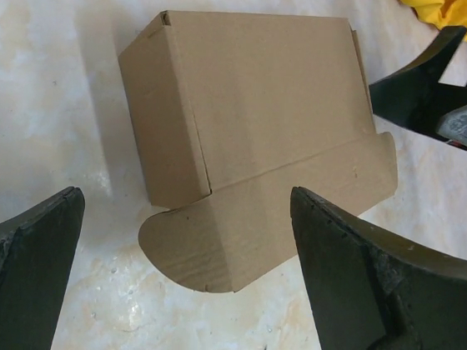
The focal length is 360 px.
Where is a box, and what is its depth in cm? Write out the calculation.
Position in the image: (246, 89)
Edge pixels: (247, 14), (274, 267)
Span in pixels = sqrt((274 - 247)^2 + (267 - 14)^2) = 254 px
Physical span: about 14.1 cm
Depth = focal length * physical span / span in pixels = 360 * 14.1 / 254 = 20.0 cm
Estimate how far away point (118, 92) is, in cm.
21.1
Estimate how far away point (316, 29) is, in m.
0.247
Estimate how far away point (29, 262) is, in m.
0.100
